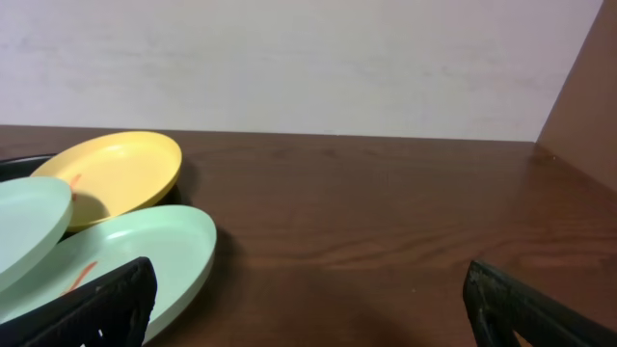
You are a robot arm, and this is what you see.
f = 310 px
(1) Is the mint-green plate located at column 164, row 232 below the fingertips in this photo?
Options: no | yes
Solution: no
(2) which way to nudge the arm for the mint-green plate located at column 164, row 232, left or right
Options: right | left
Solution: left
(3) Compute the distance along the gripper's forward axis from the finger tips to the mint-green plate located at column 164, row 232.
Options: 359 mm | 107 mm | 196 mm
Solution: 196 mm
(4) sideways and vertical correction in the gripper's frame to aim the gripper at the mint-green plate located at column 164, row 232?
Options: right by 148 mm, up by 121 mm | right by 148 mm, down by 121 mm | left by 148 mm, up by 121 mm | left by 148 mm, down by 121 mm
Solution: left by 148 mm, down by 121 mm
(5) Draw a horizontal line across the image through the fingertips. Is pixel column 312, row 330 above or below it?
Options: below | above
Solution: below
